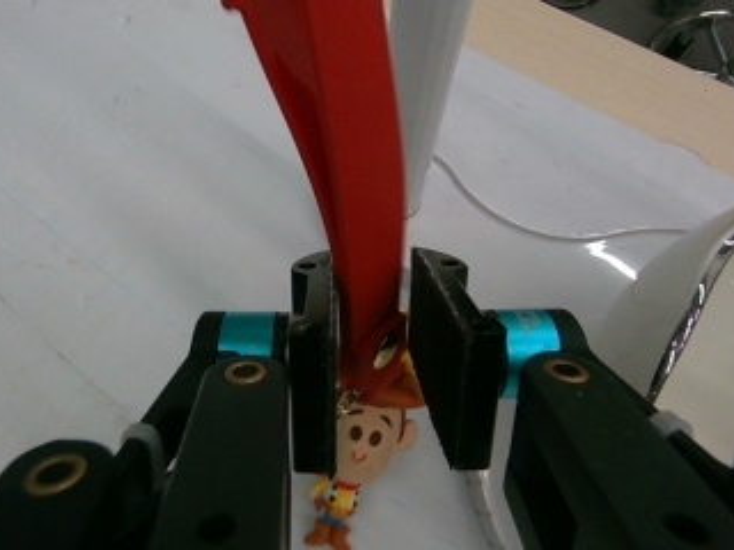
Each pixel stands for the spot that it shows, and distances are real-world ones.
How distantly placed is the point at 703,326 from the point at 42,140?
11.24 inches

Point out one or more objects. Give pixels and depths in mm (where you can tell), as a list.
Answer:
- red strap [342, 138]
- small cowboy figure charm [370, 441]
- white post [427, 92]: 147 mm
- thin white cord [521, 228]

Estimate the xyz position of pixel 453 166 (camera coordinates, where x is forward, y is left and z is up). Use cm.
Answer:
(23.3, -3.9, 5.0)

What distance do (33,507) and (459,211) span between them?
0.187 m

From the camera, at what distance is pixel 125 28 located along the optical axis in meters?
0.261

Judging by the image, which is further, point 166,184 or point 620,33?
point 620,33

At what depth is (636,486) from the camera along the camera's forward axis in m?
0.053

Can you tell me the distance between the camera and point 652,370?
0.117m

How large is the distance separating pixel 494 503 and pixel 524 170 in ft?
0.467

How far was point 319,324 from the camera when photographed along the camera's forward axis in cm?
7.9

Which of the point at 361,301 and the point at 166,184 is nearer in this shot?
the point at 361,301

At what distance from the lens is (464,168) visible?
0.762 feet

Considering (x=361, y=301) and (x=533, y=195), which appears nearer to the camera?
(x=361, y=301)

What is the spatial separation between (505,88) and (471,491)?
189 millimetres

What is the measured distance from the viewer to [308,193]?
0.224 metres

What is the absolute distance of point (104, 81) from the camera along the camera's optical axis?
0.805ft

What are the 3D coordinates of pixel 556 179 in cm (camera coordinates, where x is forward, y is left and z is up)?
(23.3, -8.5, 4.3)

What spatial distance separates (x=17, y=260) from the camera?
0.667ft
